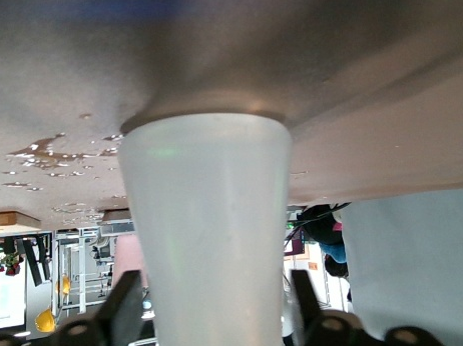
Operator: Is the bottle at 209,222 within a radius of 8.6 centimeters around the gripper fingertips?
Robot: yes
